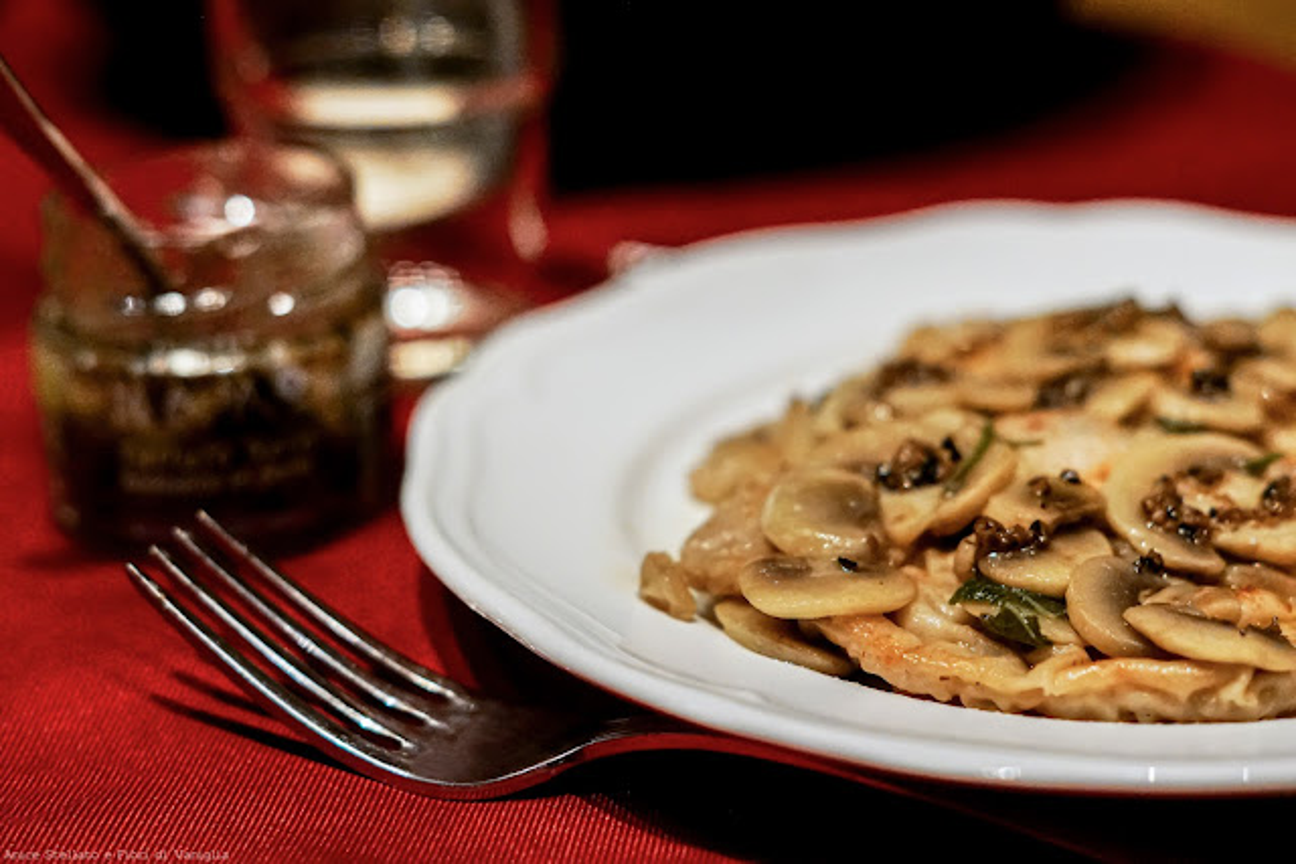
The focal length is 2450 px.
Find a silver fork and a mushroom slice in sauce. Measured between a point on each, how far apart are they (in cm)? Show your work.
Silver fork: at (410, 699), depth ≈ 37.7 cm
Mushroom slice in sauce: at (823, 587), depth ≈ 37.4 cm
Offset in the image plane ≈ 6.6 cm
Depth offset = 37.7 - 37.4 = 0.3 cm
Distance = sqrt(offset in the image plane^2 + depth offset^2) = sqrt(6.6^2 + 0.3^2) = 6.6 cm
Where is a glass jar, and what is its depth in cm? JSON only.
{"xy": [215, 353], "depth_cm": 43.3}
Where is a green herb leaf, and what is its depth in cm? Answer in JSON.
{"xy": [1011, 610], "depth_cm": 37.3}
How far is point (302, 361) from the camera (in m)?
0.441
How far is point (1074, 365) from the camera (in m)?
0.438
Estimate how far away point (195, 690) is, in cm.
39.4
